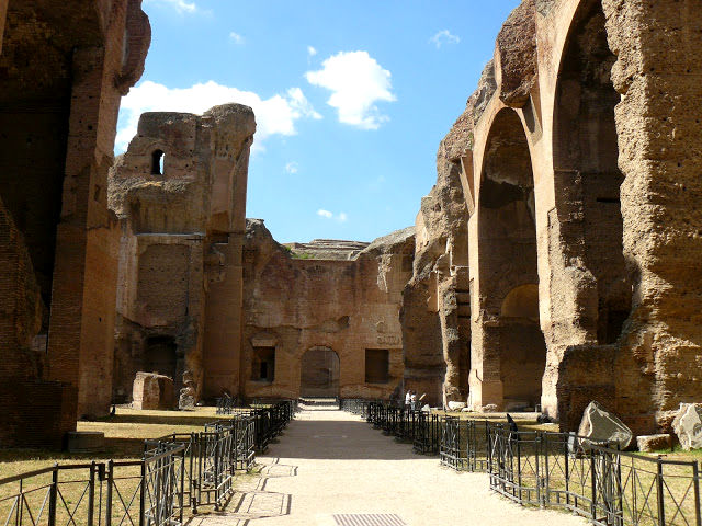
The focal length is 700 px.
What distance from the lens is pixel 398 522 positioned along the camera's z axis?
5816 millimetres

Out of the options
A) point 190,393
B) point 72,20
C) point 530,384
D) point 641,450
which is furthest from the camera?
point 190,393

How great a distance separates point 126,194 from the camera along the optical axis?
26141mm

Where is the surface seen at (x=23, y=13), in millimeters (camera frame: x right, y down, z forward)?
(-6750, -5145, 14438)

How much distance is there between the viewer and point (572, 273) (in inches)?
568

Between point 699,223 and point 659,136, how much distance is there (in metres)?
1.38

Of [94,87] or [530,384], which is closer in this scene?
[94,87]

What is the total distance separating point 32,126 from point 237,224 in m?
13.2

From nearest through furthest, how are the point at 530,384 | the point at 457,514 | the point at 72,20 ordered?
the point at 457,514
the point at 72,20
the point at 530,384

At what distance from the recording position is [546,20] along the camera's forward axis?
1588 cm

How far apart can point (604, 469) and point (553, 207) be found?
1035cm

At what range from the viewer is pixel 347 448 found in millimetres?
11977

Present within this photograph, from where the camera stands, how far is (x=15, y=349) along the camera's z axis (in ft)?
32.5

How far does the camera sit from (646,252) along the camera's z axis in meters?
10.1

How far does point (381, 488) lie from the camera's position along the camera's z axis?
25.2 feet

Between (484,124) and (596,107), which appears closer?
(596,107)

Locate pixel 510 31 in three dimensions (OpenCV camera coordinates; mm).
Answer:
(3935, -5720, 17266)

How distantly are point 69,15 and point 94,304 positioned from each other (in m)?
6.22

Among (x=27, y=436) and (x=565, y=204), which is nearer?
(x=27, y=436)

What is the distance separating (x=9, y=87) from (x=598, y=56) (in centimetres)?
1304

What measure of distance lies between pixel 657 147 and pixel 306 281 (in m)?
24.8

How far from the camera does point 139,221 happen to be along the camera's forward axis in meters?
26.5

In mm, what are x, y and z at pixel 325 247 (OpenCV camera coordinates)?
(-1543, -952, 41906)
